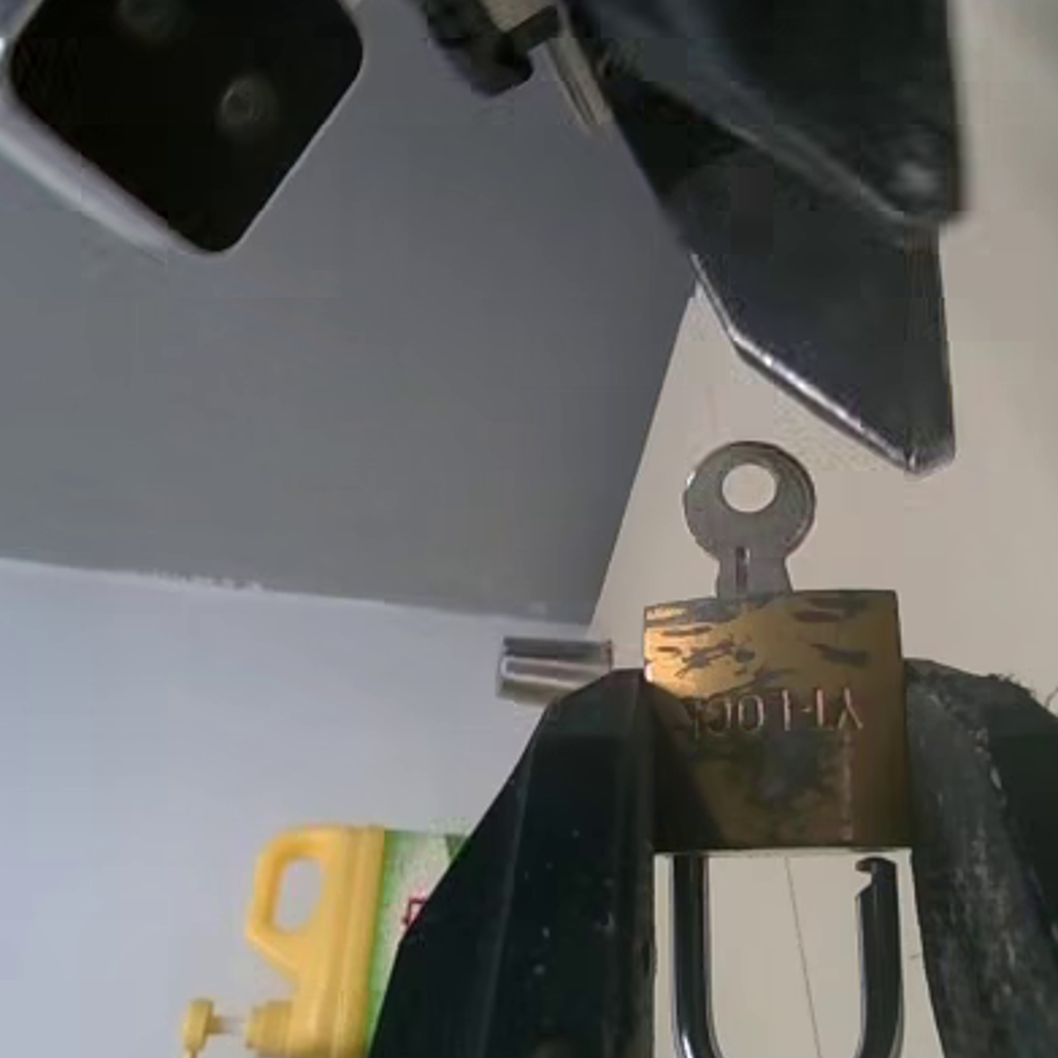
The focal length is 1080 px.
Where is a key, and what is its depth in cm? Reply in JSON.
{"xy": [750, 515], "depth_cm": 11.0}
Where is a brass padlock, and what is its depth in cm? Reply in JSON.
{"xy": [772, 726], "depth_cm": 9.1}
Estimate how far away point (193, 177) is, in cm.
13.2
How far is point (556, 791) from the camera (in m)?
0.077
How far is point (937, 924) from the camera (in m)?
0.085
